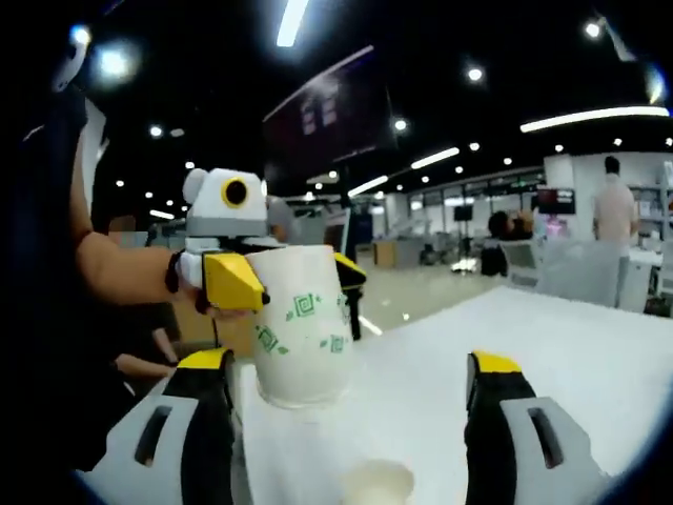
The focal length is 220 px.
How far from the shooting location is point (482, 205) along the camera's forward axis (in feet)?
16.096

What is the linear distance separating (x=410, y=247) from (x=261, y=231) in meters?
5.523

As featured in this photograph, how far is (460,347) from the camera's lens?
52.6 centimetres

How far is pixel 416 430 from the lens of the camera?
0.921 feet

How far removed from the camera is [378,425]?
1.017 feet

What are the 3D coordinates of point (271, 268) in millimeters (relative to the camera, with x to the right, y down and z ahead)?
(-36, 6, 103)

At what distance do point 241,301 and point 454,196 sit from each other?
6048 mm

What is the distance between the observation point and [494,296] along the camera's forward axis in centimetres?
87.1

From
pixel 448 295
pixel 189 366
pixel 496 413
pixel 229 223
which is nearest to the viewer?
pixel 496 413

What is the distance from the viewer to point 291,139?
695 millimetres

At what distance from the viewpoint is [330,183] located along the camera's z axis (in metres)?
6.298

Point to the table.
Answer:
(589, 347)

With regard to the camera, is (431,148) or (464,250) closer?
(431,148)

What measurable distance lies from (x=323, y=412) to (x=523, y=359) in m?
0.494

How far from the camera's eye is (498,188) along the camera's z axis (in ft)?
14.674

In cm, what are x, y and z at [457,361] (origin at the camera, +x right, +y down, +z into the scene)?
(28.0, 26.6, 46.8)

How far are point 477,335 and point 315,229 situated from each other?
20.364ft

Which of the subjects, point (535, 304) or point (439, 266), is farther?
point (439, 266)
